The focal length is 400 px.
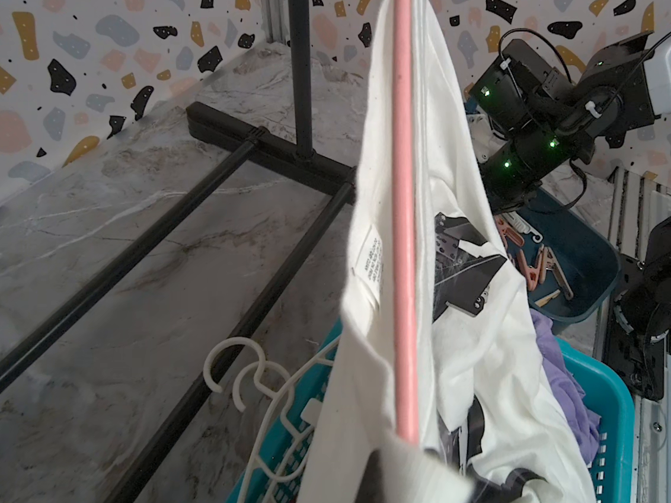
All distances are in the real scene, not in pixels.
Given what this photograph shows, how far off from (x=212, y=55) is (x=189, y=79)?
0.064 meters

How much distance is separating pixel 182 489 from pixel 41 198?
0.393 m

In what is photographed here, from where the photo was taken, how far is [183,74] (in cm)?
74.1

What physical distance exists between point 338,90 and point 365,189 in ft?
2.277

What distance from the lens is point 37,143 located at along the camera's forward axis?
23.38 inches

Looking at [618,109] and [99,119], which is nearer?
[618,109]

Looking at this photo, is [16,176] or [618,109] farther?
[16,176]

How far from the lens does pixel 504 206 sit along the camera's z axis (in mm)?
451

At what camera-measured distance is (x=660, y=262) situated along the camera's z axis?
0.394 metres

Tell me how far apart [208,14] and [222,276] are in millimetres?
477

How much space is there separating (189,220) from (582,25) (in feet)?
2.087

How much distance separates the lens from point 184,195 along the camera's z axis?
0.582 m

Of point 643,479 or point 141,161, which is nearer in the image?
point 643,479

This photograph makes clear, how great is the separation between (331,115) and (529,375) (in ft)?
1.802

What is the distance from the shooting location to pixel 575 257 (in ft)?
1.693

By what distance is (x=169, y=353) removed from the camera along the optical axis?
453 millimetres

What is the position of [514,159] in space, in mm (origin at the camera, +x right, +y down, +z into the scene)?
(195, -93, 405)

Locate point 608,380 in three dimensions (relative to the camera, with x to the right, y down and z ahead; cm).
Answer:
(24.6, 11.0, 32.3)

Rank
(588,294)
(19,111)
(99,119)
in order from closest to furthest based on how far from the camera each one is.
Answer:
(588,294) < (19,111) < (99,119)

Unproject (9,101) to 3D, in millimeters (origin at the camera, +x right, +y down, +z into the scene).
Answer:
(-375, -168, 550)

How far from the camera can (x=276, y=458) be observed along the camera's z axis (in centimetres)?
30.7

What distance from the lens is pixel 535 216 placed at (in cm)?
53.7

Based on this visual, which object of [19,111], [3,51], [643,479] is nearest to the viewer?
[643,479]
